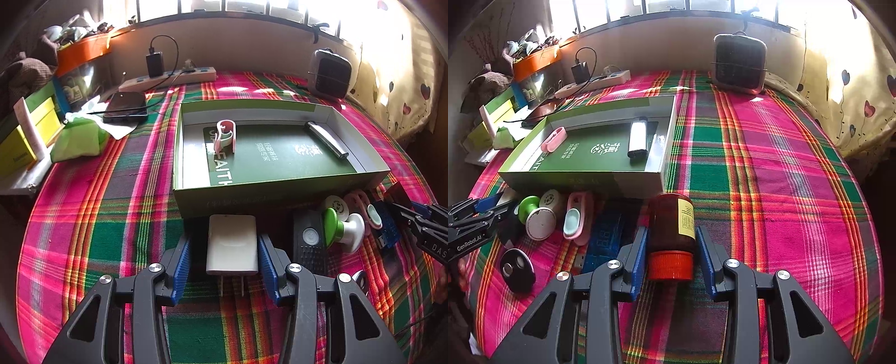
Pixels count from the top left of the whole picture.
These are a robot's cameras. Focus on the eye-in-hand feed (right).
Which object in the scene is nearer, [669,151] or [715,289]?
[715,289]

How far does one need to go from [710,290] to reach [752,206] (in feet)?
0.308

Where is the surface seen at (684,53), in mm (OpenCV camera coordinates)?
(45, -426, 425)

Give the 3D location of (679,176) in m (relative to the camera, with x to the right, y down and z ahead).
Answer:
(0.008, -0.011, 0.167)

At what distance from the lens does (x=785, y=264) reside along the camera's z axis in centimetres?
10.3

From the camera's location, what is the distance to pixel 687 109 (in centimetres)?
25.9

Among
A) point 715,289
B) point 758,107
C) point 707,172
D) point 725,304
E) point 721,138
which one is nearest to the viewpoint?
point 715,289

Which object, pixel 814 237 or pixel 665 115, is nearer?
pixel 814 237

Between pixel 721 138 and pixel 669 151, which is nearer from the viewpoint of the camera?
pixel 669 151

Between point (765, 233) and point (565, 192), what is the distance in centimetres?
19.0

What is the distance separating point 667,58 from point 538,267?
0.609 meters

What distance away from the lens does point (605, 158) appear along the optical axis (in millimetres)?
190

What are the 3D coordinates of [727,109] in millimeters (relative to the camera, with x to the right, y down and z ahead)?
(95, -131, 256)

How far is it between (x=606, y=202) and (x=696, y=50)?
531 mm

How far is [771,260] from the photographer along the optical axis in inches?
4.22

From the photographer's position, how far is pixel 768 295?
62 millimetres

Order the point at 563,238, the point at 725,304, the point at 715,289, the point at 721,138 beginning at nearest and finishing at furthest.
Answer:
the point at 715,289
the point at 725,304
the point at 563,238
the point at 721,138

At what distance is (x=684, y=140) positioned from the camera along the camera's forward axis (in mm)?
203

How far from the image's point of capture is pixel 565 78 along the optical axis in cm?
53.3

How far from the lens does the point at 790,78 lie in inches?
14.69

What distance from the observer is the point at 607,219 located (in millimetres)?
127

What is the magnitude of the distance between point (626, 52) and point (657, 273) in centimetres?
64.5

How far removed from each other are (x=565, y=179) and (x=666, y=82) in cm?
35.2
